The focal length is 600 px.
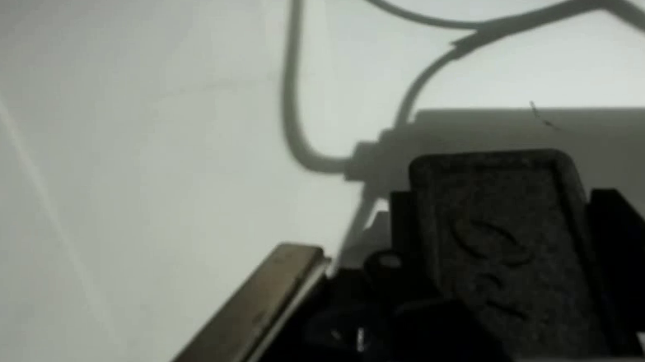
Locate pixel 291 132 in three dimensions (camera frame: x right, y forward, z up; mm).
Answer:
(-14, 277, 22)

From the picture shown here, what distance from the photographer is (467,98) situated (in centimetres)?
28.0

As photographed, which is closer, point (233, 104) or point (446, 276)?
point (446, 276)

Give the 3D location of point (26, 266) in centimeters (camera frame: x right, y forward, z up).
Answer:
(-10.5, 23.5, -3.1)

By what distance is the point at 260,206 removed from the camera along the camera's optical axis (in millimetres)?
239

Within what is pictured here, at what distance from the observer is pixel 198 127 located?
0.954 ft

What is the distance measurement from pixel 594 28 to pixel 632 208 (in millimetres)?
218

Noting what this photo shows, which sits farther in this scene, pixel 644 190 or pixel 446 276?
pixel 644 190

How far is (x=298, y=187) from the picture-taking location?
244 mm

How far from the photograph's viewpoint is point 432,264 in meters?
0.14

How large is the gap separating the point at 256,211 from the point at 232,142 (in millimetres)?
51

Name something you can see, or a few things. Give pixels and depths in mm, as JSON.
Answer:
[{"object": "dark block", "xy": [506, 240], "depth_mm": 148}]

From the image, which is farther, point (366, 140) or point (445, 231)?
point (366, 140)

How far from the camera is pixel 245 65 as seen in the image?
33.5 cm

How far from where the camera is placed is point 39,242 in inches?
9.64

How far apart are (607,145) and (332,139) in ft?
0.39

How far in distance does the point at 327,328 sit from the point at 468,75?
212mm

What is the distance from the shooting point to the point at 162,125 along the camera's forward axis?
0.30 m
